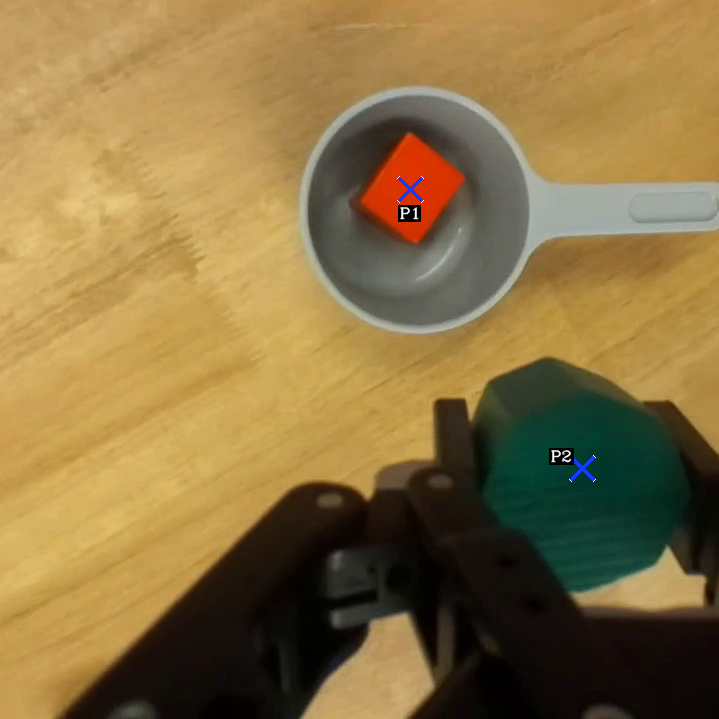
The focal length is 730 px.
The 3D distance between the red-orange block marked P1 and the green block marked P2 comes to 17 cm.
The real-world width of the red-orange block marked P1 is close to 3 cm.
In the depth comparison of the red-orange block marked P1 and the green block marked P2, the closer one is the green block.
